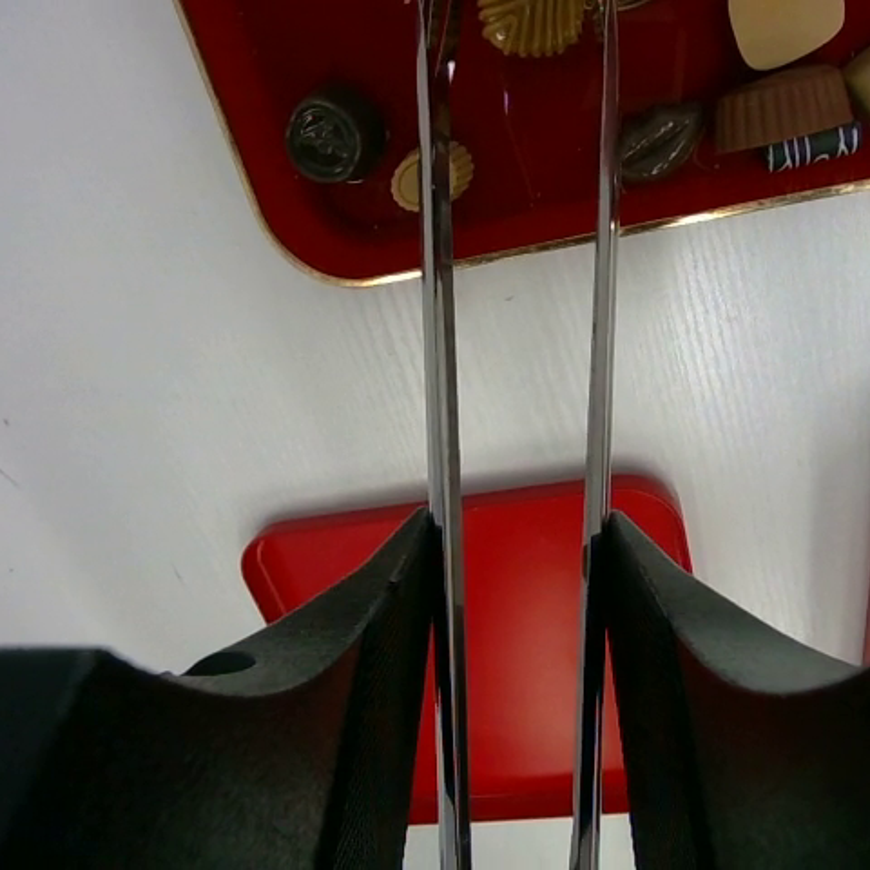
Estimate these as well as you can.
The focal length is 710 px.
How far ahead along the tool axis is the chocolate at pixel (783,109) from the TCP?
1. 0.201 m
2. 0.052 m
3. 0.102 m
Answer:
3
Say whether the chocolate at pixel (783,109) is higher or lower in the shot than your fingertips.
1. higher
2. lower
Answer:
1
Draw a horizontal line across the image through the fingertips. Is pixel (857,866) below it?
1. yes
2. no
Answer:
1
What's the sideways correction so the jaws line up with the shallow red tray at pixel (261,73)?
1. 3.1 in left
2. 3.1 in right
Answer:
1
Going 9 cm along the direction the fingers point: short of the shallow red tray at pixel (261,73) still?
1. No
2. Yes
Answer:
2
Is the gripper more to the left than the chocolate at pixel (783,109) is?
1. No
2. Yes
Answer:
2
